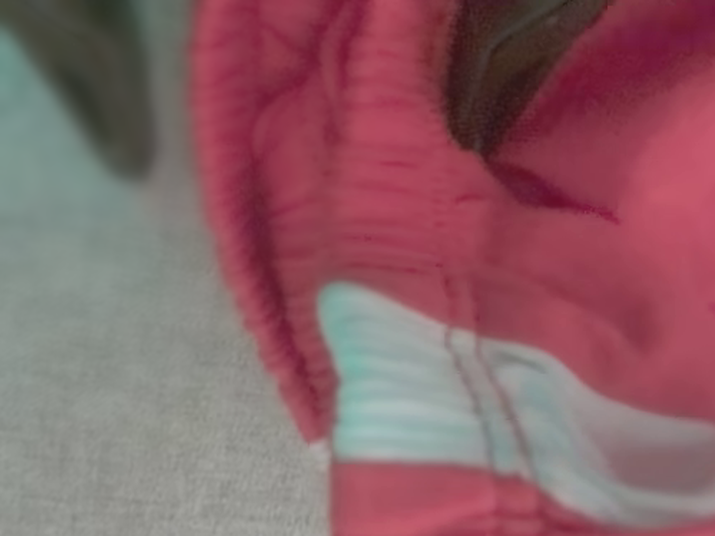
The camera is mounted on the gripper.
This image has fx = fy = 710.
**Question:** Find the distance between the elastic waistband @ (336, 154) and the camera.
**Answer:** 87 mm.

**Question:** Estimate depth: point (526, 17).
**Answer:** 79 mm.

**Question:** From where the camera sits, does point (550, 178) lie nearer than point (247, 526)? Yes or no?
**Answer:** Yes.

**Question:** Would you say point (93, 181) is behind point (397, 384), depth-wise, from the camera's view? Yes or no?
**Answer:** Yes.

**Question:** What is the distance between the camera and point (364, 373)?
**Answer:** 76 mm.

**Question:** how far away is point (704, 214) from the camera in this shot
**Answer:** 98 mm.

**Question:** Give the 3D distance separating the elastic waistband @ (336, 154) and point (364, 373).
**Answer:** 28 mm.

